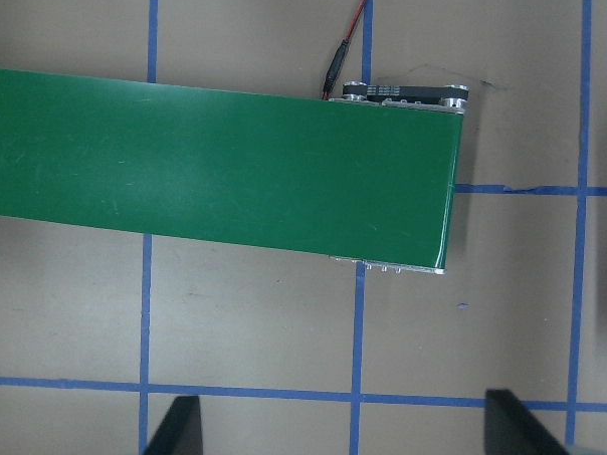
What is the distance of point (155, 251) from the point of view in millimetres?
540

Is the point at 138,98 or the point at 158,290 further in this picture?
the point at 158,290

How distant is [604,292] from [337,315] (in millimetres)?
301

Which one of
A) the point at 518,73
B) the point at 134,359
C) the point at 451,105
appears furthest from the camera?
the point at 134,359

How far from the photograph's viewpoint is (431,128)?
449mm

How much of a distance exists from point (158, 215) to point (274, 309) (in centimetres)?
17.0

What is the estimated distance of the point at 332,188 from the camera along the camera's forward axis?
0.456 metres

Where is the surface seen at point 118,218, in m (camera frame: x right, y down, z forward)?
(-0.185, -0.009, 0.466)

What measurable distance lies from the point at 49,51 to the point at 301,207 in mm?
355

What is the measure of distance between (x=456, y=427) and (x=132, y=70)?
21.79 inches

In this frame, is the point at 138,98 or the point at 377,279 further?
the point at 377,279

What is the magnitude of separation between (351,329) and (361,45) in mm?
322

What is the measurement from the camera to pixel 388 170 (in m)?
0.453

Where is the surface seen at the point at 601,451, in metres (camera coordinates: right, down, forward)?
(0.340, 0.256, 0.522)

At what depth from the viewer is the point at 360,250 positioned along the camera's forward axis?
0.455m

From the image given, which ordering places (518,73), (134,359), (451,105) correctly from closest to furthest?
(451,105) → (518,73) → (134,359)

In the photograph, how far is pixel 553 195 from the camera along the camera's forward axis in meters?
0.515

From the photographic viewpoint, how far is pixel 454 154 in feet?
1.476

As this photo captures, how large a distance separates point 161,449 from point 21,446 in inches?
22.78

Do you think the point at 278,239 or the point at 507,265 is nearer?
the point at 278,239

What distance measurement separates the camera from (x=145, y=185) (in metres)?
0.465

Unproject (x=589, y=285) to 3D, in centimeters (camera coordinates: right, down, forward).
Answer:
(32.1, 6.5, 51.6)

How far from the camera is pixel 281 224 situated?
1.506 ft
